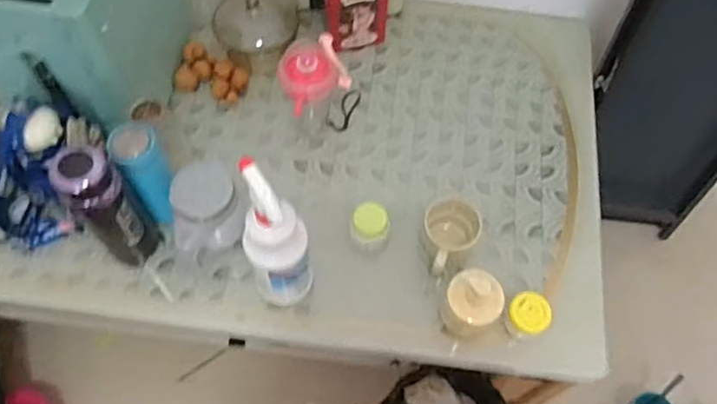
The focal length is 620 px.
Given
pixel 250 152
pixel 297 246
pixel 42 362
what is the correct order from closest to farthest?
1. pixel 297 246
2. pixel 250 152
3. pixel 42 362

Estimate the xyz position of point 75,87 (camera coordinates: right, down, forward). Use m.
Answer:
(-0.408, -0.165, 0.900)

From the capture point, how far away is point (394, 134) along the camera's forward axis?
3.514 feet

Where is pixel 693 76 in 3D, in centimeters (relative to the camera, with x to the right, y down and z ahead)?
(64.6, -24.1, 120.4)

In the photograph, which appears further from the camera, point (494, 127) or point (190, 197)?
point (494, 127)

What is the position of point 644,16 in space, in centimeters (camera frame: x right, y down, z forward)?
(46.4, -30.1, 101.2)

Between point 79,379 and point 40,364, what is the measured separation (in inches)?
4.14

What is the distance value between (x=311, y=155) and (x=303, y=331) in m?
0.29

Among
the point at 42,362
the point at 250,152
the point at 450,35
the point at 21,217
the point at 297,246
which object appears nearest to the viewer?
the point at 297,246

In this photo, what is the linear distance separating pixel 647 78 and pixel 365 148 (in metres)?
0.64

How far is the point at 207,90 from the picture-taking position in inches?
42.51

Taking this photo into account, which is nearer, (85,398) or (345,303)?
(345,303)

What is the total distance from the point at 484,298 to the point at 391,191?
10.76 inches

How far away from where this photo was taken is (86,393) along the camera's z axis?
1.25 meters

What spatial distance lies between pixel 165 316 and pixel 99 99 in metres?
0.34

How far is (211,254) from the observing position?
958 millimetres

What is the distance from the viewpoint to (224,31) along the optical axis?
107.8 cm

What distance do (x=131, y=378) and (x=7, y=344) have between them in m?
0.24

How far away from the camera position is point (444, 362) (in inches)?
39.27

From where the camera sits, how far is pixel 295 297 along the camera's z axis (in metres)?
0.93

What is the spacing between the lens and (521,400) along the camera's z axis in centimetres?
124.2

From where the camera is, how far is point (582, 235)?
1001 millimetres
